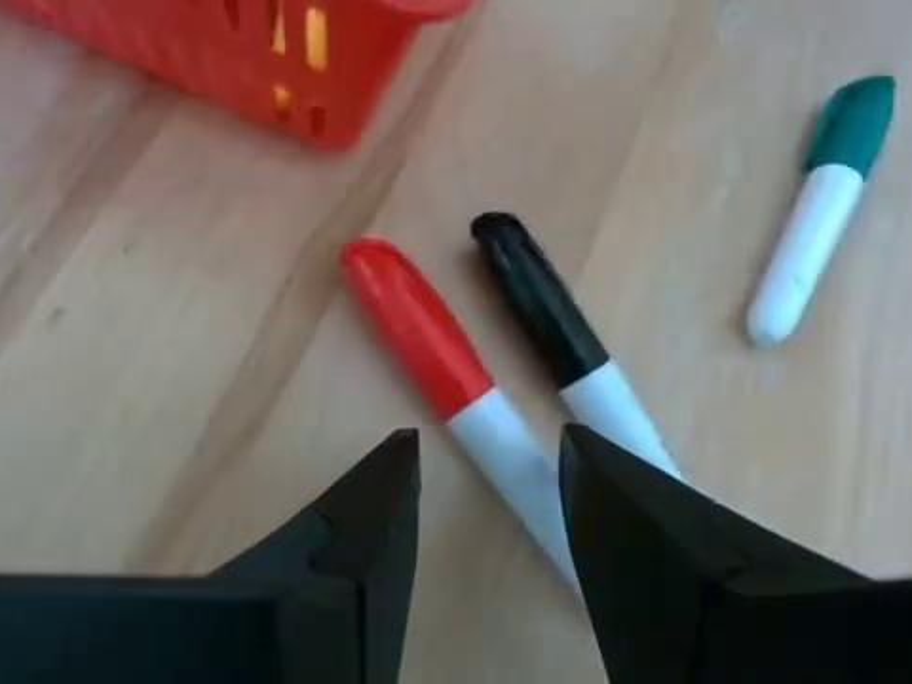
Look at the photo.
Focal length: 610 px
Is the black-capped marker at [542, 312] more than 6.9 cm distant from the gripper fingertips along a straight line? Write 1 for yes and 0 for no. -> 0
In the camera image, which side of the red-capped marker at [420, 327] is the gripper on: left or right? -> right
